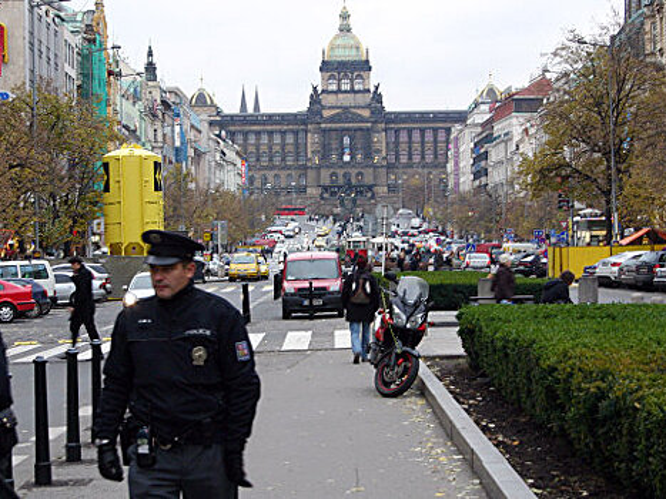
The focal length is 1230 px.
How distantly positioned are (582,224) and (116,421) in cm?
7214

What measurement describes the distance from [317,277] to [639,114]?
2960 centimetres

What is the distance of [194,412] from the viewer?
18.3 ft

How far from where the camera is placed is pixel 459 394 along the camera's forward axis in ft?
46.5

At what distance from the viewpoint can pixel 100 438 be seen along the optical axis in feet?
18.7

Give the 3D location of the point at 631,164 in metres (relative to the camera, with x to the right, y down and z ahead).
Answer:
(13.91, -3.96, 58.06)

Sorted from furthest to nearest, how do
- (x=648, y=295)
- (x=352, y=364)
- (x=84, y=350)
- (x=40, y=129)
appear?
1. (x=40, y=129)
2. (x=648, y=295)
3. (x=84, y=350)
4. (x=352, y=364)

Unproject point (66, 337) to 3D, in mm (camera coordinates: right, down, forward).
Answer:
(-5950, 1958, 27331)

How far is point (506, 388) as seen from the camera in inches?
481

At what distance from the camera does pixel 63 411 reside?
46.5 ft

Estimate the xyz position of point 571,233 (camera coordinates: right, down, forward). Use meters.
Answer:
(14.06, -0.97, 73.33)

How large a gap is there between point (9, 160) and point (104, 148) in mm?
10090

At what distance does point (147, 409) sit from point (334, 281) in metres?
26.7

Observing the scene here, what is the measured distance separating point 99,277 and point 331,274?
13968 millimetres

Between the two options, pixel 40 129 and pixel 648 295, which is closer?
pixel 648 295

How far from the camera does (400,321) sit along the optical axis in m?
14.9

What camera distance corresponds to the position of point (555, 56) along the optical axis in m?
59.0

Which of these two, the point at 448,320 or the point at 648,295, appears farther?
the point at 648,295

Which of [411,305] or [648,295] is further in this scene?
[648,295]

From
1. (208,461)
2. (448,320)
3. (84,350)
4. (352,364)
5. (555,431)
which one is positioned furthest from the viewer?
(448,320)

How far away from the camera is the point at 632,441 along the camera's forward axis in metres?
7.31

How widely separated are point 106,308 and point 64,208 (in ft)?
53.9

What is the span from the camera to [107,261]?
145 feet
